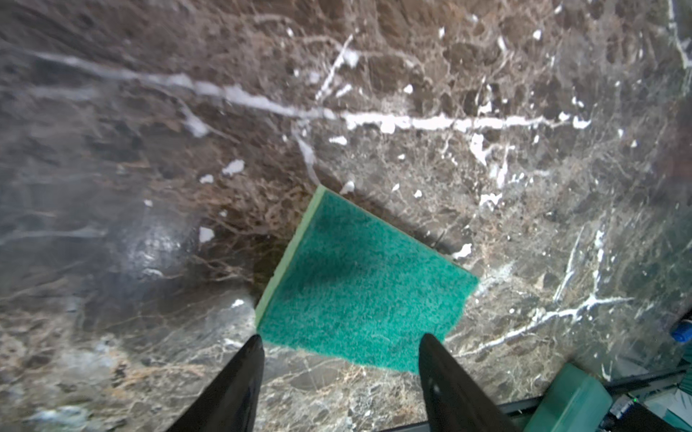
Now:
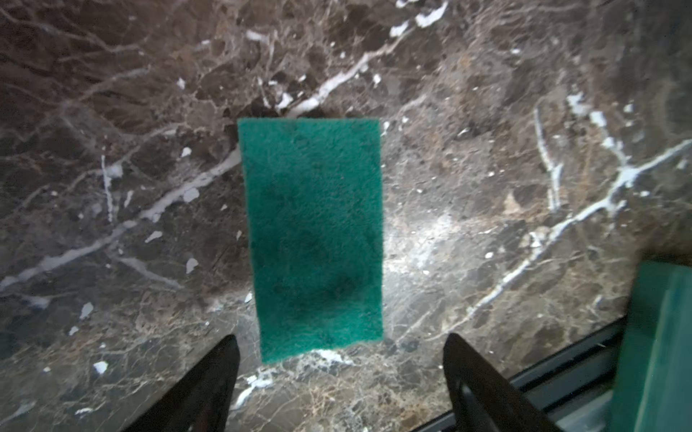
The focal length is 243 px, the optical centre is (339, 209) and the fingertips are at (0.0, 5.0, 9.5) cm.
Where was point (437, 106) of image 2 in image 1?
[549, 185]
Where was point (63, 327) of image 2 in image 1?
[199, 168]
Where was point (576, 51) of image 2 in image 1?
[615, 205]
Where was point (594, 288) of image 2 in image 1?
[540, 368]
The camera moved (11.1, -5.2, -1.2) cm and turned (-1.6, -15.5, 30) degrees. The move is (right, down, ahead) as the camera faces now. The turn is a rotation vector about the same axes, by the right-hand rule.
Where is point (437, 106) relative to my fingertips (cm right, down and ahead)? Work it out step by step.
Same point in image 1: (549, 185)
Lens distortion: small
Corrected for the turn = (549, 185) rotated by (1.6, 15.5, -30) degrees = (640, 11)
Disparity in x = 640 − 437 = 203 px
Pixels from centre = 640 − 339 = 301 px
Depth = (focal length × move right − pixels from centre × move ahead) / disparity = (243 × 11.1 − 301 × (-1.2)) / 203 = (2697.3 − (-361.2)) / 203 = 3058.5 / 203 = 15.1 cm
Right of the camera ≈ 6.1 cm
Down from the camera ≈ -6.0 cm
From the fingertips = (right, down, depth) − fingertips = (6.1, -6.0, 15.1) − (0.0, 5.0, 9.5) = (6.1, -11.0, 5.6) cm
Between the fingers? no
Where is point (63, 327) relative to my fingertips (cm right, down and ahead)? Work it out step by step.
Same point in image 1: (199, 168)
Lens distortion: small
Corrected for the turn = (199, 168) rotated by (1.6, 15.5, -30) degrees = (271, 218)
Disparity in x = 271 − 63 = 208 px
Pixels from centre = 271 − 339 = -68 px
Depth = (focal length × move right − pixels from centre × move ahead) / disparity = (243 × 11.1 − (-68) × (-1.2)) / 208 = (2697.3 − 81.6) / 208 = 2615.7 / 208 = 12.6 cm
Right of the camera ≈ -14.4 cm
Down from the camera ≈ 5.8 cm
From the fingertips = (right, down, depth) − fingertips = (-14.4, 5.8, 12.6) − (0.0, 5.0, 9.5) = (-14.4, 0.8, 3.1) cm
Between the fingers? no
